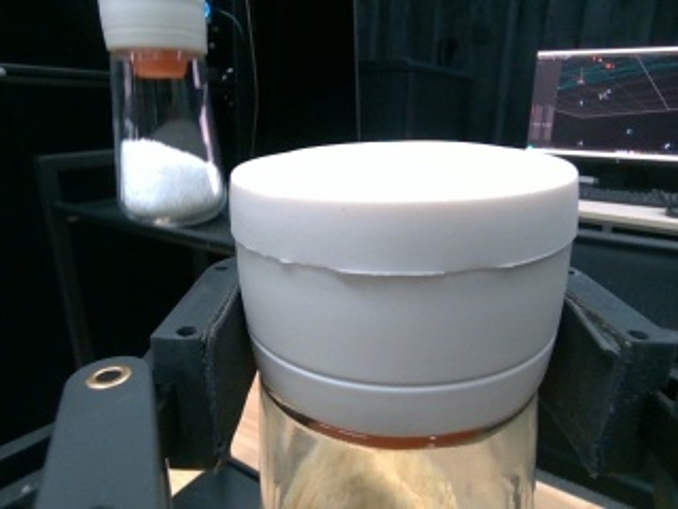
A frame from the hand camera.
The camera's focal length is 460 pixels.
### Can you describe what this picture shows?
A black gripper holds a glass jar by its white lid, with another jar of white grains and a lit screen in the dark background.

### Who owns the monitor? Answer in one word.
Unknown

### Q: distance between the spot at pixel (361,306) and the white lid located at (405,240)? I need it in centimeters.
1.1 cm

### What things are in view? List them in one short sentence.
There are two glass jars with white lids, black gripper jaws, a monitor and a dark shelf.

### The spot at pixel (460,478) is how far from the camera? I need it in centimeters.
7.3 cm

